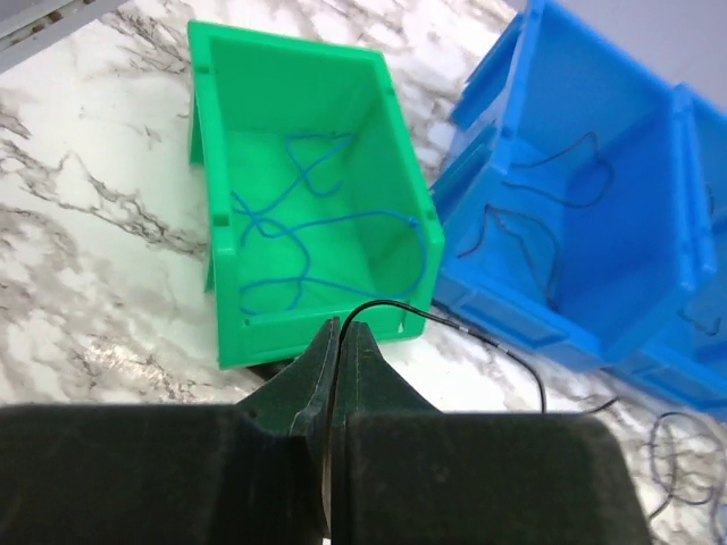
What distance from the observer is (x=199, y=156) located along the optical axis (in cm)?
28.4

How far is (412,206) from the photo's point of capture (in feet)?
0.829

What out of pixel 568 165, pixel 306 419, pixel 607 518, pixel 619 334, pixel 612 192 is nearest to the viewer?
pixel 607 518

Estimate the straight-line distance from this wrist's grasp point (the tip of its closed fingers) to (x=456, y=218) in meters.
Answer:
0.132

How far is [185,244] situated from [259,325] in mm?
88

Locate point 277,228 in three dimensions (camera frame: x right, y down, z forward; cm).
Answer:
(-5.9, -3.3, 29.6)

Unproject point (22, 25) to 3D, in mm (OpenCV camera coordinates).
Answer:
(-232, -170, 297)

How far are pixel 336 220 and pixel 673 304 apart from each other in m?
0.219

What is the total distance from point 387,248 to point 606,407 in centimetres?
22.6

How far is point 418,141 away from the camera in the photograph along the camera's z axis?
38.4 centimetres

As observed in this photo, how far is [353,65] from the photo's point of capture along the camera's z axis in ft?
0.916

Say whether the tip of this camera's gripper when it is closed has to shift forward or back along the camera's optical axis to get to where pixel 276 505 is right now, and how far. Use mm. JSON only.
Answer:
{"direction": "back", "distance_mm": 97}

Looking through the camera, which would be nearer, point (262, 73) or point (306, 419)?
point (306, 419)

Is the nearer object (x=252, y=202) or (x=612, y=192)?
(x=252, y=202)

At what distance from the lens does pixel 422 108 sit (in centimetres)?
40.2

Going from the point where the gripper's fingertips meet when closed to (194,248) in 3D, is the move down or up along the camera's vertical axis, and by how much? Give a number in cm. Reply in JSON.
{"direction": "up", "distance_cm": 3.7}

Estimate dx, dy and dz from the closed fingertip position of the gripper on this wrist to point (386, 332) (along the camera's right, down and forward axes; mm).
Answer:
(18, 13, 111)

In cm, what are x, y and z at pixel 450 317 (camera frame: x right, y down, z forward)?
(6.1, 2.9, 32.6)

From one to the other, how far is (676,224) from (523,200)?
132 mm

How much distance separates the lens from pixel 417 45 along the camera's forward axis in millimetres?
436

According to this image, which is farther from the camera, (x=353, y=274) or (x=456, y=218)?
(x=353, y=274)

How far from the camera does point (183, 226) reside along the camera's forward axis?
275 millimetres

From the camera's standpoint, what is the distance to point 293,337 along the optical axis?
23.3cm

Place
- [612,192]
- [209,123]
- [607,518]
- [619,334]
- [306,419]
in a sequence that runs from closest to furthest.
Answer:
[607,518], [306,419], [209,123], [619,334], [612,192]

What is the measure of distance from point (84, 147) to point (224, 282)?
153 millimetres

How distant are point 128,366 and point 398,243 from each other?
16.4cm

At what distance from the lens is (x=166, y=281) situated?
25.8cm
